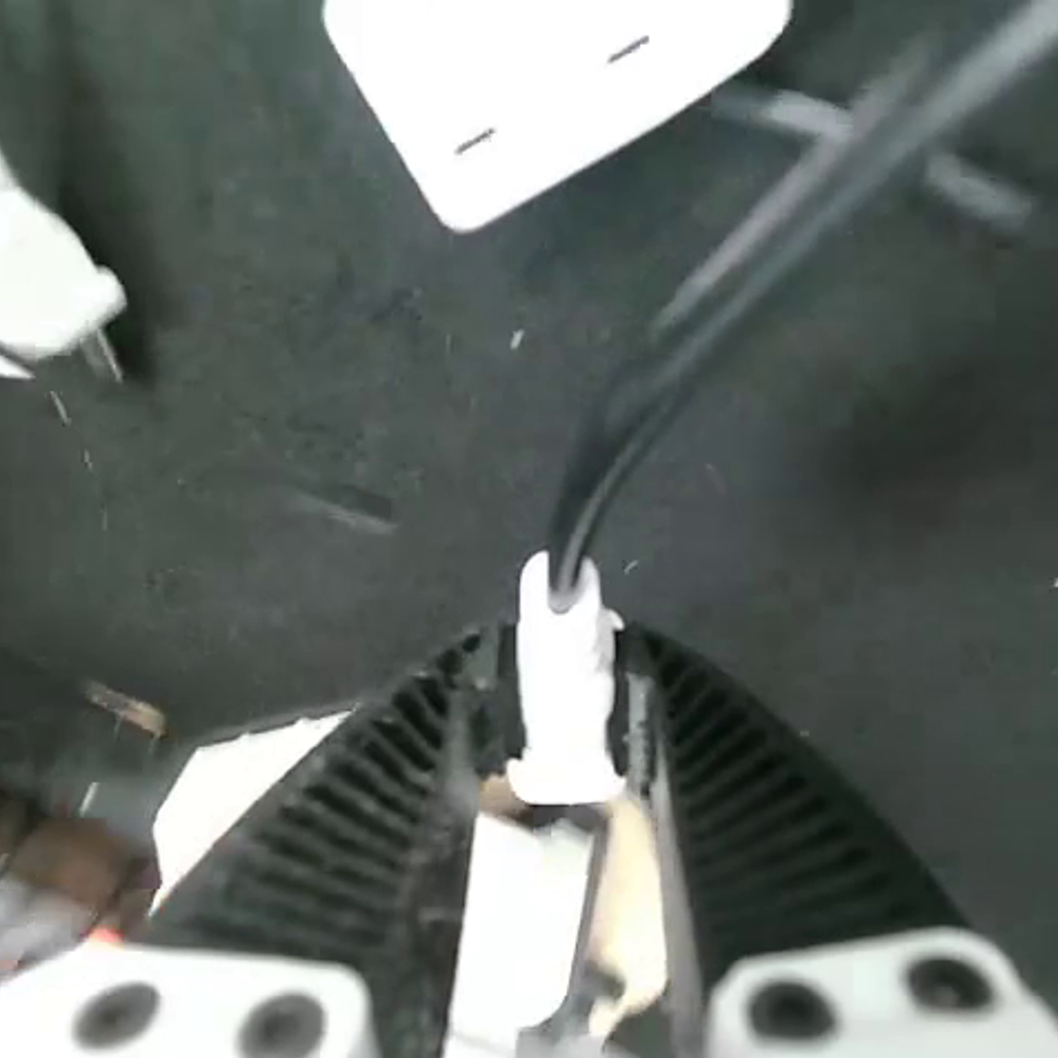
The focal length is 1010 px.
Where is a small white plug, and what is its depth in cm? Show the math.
Location: (563, 645)
Endpoints: (518, 677), (612, 677)
Span in pixels = 612 − 518 = 94 px
True span ≈ 1.2 cm
Distance from the camera = focal length × true span / span in pixels = 1010 × 1.2 / 94 = 12.9 cm
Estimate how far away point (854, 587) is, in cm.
19.1
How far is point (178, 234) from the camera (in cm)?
16.5
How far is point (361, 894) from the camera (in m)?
0.086
